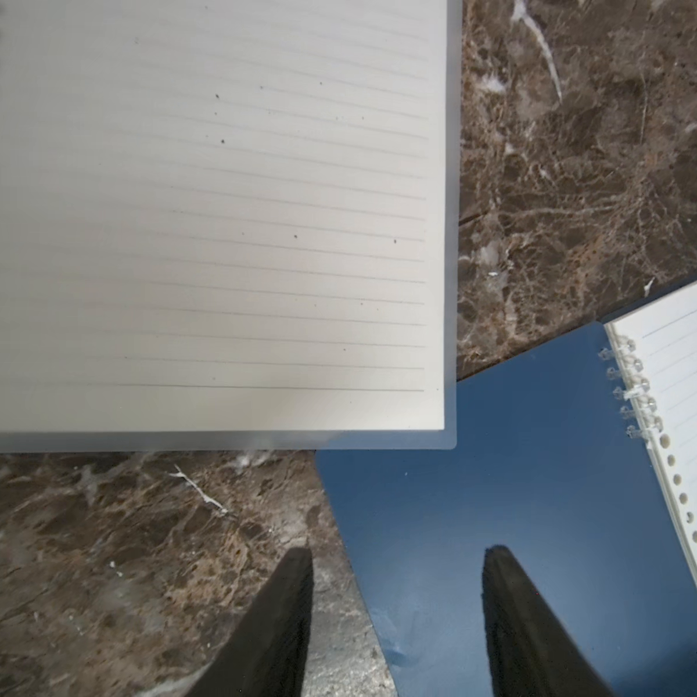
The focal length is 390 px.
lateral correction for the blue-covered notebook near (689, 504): right
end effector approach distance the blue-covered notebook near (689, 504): 0.08 m
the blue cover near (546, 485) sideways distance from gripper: right by 0.07 m
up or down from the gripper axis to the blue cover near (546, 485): down
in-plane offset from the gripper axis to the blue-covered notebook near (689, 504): right by 0.15 m, down by 0.07 m
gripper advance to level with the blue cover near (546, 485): 0.07 m
